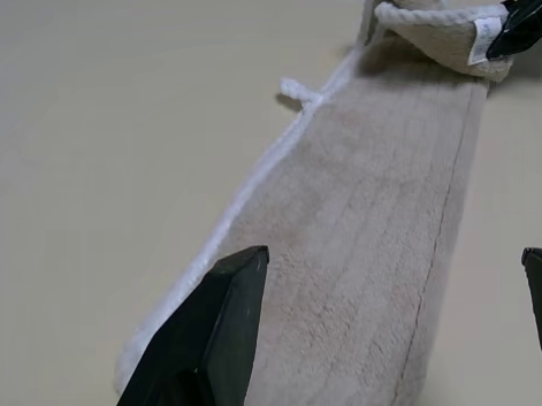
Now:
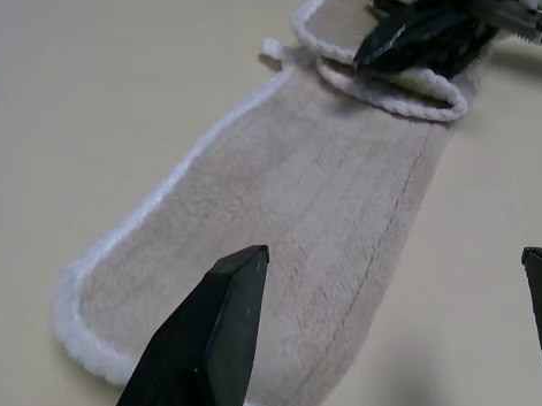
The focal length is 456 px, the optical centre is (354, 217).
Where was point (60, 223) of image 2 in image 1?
[112, 296]
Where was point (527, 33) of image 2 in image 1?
moved
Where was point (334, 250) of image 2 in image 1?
[381, 300]
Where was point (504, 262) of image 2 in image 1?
out of view
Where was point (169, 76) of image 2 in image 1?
[194, 128]
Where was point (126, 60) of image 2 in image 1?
[149, 115]
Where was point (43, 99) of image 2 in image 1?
[76, 165]
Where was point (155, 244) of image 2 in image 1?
hidden
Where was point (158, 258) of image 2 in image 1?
hidden
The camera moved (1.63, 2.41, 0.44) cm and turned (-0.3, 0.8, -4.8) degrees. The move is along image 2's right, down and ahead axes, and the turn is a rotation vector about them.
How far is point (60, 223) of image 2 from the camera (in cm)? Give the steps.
Same point in image 1: (112, 296)
Lens distortion: small
With the camera's turn undone = (112, 296) rotated by (0.3, -0.8, 4.8) degrees = (98, 273)
Disparity in y = 273 - 223 = 50 px
Pixels from centre = 273 - 217 = 56 px
Depth = (focal length * move down - pixels from centre * move ahead) / disparity = (456 * 2.41 - 56 * 0.44) / 50 = (1098.96 - 24.64) / 50 = 1074.32 / 50 = 21.5 cm
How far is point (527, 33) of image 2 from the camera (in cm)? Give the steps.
Same point in image 1: it moved, so can't triangulate
Depth ≈ 28.3 cm
